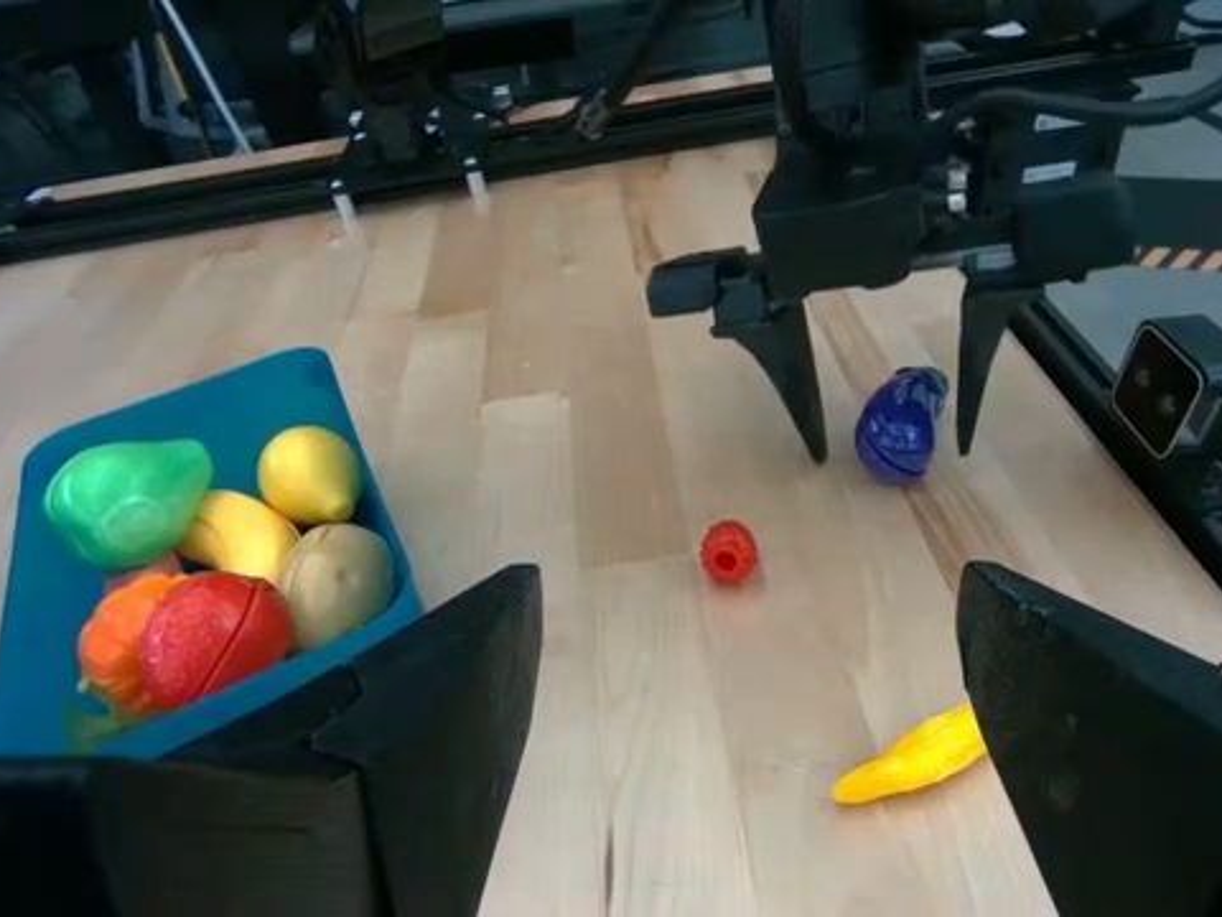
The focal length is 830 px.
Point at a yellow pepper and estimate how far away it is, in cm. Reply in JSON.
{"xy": [910, 760], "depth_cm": 24.5}
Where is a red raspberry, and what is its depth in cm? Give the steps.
Position in the image: (726, 554)
Opposite edges: (729, 520), (729, 587)
Span in the image = 587 − 520 = 67 px
True span ≈ 2.5 cm
Depth = focal length × true span / span in the image = 830 × 2.5 / 67 = 31.0 cm
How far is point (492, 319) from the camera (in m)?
0.502
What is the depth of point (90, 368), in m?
0.521
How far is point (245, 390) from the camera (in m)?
0.367
